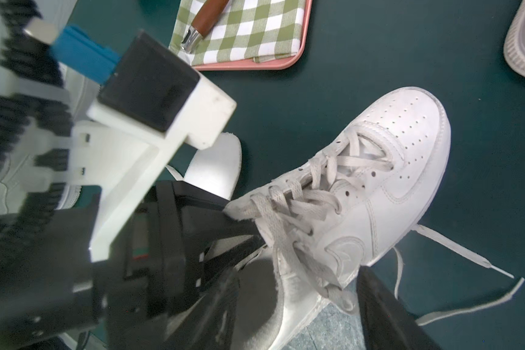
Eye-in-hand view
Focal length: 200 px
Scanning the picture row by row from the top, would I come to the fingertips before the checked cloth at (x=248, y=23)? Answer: No.
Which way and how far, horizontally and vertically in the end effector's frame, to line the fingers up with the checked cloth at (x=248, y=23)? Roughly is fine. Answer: 0.07 m left; 0.13 m up.
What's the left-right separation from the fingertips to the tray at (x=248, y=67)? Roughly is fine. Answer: 0.06 m left.
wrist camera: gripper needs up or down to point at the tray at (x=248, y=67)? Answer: Up.
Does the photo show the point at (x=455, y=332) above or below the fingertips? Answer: Below.
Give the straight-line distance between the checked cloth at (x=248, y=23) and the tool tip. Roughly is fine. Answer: 0.35 m.
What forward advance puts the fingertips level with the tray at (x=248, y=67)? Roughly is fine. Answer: 0.26 m.
